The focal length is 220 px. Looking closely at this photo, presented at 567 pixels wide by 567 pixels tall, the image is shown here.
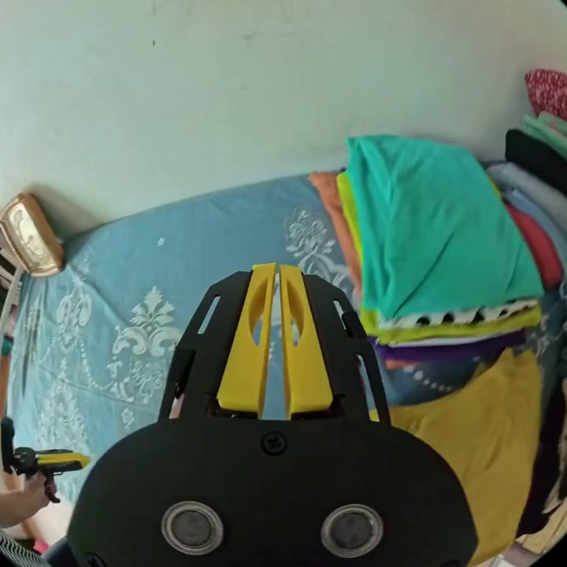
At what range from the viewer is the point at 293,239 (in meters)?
0.60

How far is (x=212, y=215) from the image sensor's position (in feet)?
2.18

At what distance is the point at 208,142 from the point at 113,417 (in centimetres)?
88.4

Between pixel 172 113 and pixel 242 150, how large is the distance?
0.26m

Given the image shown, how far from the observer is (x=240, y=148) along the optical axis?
62.6cm

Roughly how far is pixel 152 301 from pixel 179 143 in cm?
51.3

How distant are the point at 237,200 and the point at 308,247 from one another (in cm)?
29.1

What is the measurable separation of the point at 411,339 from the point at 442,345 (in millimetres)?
85

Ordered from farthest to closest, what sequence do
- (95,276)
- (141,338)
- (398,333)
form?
1. (95,276)
2. (141,338)
3. (398,333)

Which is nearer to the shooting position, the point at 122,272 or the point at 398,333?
the point at 398,333

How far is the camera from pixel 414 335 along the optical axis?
325mm

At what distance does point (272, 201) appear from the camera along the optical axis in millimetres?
648

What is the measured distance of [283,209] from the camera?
2.094 feet

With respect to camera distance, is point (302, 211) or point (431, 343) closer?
point (431, 343)

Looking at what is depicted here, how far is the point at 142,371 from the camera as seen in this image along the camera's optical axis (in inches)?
19.32

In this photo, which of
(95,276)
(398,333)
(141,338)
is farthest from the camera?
(95,276)

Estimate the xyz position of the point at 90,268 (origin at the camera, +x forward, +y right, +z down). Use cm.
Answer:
(69.5, -80.3, -5.3)

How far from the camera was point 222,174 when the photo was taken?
2.321 ft

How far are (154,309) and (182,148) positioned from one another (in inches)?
20.78

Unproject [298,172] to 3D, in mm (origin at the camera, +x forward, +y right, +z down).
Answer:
(725, 57, -396)

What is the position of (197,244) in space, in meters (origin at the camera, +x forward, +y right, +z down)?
(0.624, -0.261, -0.116)

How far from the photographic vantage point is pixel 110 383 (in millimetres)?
483
